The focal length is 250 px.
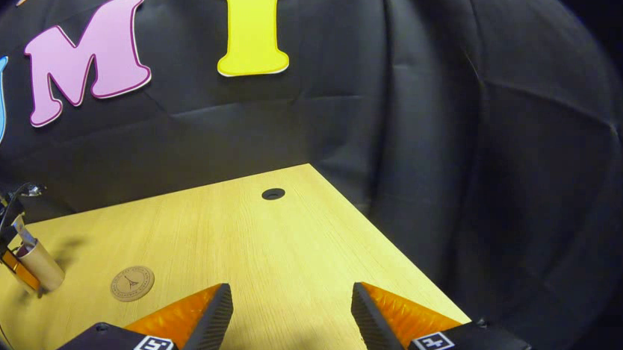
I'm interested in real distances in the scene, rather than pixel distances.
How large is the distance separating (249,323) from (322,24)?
0.682m

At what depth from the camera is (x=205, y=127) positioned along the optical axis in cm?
52.8

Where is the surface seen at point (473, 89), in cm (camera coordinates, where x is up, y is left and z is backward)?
(21.6, -36.4, -41.3)

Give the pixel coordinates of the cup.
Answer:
[42, 266]

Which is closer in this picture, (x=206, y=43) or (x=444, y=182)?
(x=206, y=43)

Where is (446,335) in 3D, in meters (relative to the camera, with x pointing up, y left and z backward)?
(-0.070, -0.056, -0.064)

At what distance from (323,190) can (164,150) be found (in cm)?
40.3

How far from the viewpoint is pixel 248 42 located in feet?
1.489

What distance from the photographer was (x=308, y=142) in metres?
0.657

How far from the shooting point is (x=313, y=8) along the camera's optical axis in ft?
1.503

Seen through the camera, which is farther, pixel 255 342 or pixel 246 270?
pixel 246 270

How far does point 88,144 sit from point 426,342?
70.8 cm

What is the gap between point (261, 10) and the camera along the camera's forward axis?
420 mm

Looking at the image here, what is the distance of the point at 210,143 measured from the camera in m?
0.556

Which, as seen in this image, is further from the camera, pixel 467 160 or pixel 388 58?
pixel 388 58

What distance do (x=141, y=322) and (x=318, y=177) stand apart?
0.536 meters

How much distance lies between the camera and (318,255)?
33.5cm

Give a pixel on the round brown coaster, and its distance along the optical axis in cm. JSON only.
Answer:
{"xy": [132, 283], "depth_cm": 26.6}

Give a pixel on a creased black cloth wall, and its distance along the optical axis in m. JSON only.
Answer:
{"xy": [481, 133], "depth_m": 0.428}

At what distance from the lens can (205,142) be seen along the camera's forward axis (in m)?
0.550
